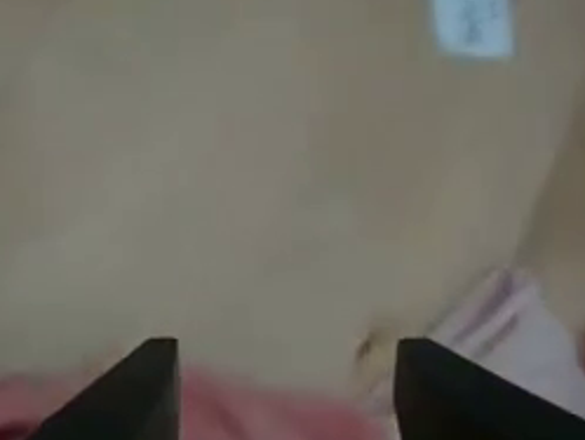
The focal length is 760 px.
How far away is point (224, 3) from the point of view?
0.772 feet

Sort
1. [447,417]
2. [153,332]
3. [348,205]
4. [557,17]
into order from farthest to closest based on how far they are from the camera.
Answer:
[557,17]
[348,205]
[153,332]
[447,417]

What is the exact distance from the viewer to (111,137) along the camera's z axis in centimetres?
20.7

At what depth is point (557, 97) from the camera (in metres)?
0.303

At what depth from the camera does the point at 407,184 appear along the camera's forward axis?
25.7 cm

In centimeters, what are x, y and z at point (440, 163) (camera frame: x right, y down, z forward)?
(5.0, -1.9, 26.7)

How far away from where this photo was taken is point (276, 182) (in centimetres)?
23.1

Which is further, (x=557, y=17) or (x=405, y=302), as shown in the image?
(x=557, y=17)

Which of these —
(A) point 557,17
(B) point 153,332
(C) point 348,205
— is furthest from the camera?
(A) point 557,17

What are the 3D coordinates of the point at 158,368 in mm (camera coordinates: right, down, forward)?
(-17, 18, 92)

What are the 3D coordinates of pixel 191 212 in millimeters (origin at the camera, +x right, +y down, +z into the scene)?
(-29, -2, 215)

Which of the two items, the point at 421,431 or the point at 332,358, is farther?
the point at 332,358

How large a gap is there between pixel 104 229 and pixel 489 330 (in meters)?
0.136

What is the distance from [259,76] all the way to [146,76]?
0.037 metres

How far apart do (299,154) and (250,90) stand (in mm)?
25

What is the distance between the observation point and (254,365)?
0.706 feet

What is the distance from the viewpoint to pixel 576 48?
315mm

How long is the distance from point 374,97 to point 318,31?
0.029 metres

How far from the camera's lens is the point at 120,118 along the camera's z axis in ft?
0.690

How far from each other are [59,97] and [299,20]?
8.6 cm

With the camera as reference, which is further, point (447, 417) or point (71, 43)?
point (71, 43)

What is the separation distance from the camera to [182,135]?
0.219 metres

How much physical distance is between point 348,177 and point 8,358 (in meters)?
0.119
